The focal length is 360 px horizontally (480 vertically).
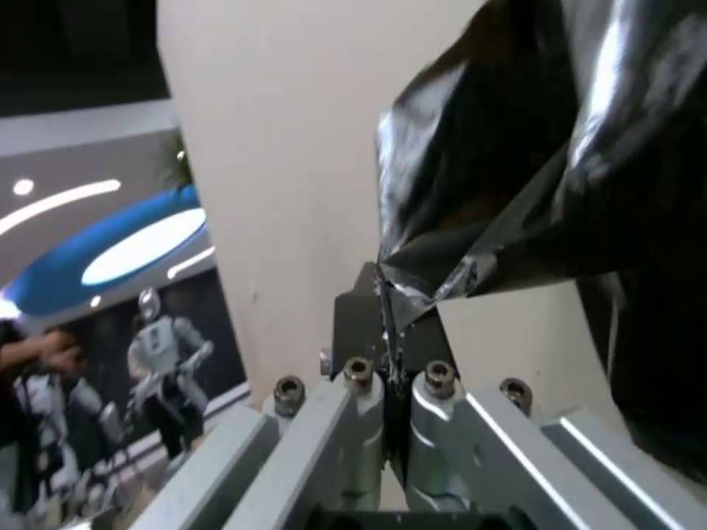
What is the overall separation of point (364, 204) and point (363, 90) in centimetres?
15.7

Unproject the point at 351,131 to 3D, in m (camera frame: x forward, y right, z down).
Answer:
(0.665, -0.009, -0.189)

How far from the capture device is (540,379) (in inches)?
18.70

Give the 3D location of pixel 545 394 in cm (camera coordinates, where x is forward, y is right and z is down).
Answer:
(47.4, 24.9, 12.7)

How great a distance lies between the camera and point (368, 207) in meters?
0.678

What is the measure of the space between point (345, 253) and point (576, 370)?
47.4 cm

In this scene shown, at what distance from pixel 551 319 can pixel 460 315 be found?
144 mm

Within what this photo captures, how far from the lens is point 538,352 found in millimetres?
468

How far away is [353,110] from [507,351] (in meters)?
0.397

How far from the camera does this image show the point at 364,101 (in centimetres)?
61.7

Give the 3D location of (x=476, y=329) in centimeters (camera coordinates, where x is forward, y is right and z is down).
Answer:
(54.3, 18.0, 7.0)

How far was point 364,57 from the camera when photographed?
0.590 meters

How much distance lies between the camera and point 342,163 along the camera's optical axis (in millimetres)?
715

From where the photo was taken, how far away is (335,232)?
80.6cm

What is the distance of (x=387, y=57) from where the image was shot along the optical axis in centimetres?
54.6

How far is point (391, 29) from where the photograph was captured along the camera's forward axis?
20.80 inches
